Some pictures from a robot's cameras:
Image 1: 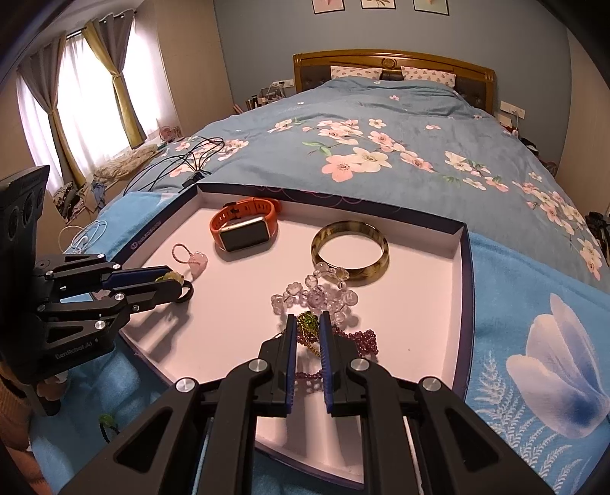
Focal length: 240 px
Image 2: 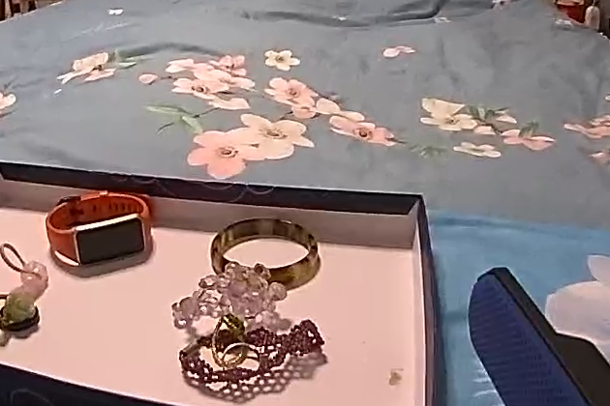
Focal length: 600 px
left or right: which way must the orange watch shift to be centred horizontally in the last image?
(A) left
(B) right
B
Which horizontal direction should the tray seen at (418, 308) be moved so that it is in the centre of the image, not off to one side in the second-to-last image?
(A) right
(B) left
B
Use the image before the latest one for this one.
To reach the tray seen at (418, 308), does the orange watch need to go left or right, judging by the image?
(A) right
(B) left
A
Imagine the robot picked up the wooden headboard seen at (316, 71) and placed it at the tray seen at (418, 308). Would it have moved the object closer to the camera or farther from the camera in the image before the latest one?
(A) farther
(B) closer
B
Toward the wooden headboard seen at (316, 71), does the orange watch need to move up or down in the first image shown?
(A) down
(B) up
B
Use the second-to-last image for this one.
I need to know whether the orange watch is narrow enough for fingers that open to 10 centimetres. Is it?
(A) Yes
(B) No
A
